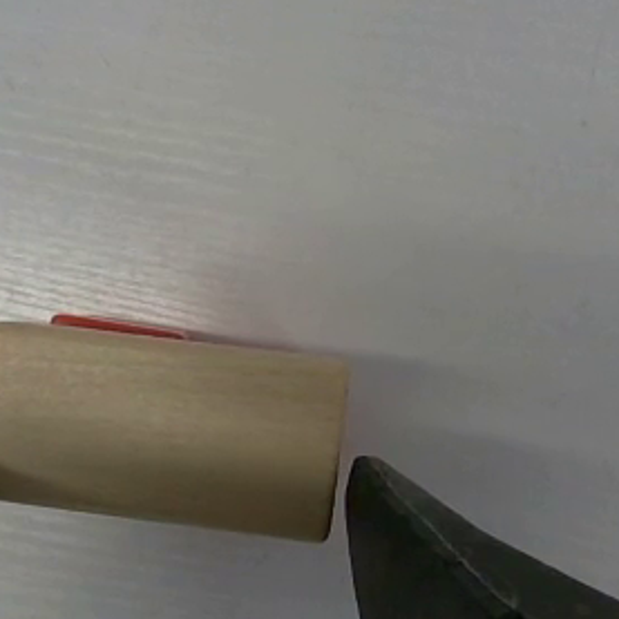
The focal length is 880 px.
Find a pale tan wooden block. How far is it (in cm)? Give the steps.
Pixel: (153, 427)
Edge pixels: (149, 518), (171, 340)
Apparent size = sqrt((171 - 149)^2 + (518 - 340)^2) = 179 px
True size ≈ 2.9 cm
Depth = focal length * true size / apparent size = 880 * 2.9 / 179 = 14.3 cm
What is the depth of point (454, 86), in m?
0.207
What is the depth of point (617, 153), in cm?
20.5
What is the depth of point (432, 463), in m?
0.211
